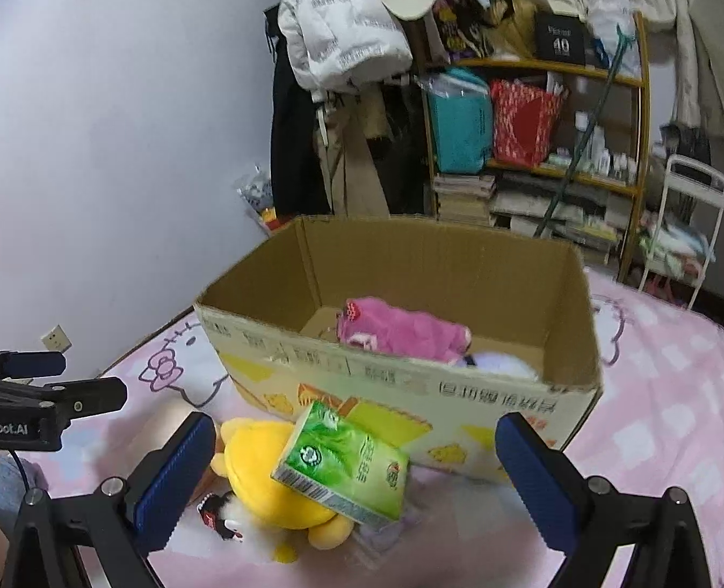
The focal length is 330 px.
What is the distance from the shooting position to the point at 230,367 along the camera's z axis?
229 millimetres

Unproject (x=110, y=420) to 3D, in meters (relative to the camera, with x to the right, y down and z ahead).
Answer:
(-0.272, 0.131, 0.261)

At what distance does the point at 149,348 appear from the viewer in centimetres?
37.0

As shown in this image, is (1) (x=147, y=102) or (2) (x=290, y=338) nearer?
(2) (x=290, y=338)

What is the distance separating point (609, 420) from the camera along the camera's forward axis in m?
0.196

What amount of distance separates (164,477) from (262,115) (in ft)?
4.248

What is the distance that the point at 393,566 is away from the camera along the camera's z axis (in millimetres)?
149

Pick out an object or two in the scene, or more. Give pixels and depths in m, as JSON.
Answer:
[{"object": "open brown cardboard box", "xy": [465, 391], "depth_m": 0.137}, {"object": "pink plush toy", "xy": [399, 328], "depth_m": 0.254}]

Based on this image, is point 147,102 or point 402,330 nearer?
point 402,330

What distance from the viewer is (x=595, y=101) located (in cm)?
76.6

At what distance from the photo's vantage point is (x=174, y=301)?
1.093 m

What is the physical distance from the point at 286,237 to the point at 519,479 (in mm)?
269

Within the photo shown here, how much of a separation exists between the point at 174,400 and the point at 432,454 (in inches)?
9.90

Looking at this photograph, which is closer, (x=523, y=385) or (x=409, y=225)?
(x=523, y=385)

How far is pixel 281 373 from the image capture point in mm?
197

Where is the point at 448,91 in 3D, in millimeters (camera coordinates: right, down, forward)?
(247, -580, 795)

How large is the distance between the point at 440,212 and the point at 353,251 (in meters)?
0.854

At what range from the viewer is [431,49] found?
0.798m
